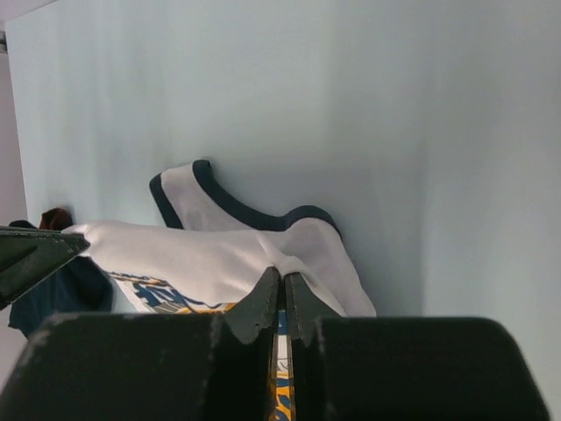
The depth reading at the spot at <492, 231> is 0.211 m.
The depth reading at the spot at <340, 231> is 0.271 m.
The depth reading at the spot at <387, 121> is 0.234 m.
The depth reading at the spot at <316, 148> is 0.268 m.
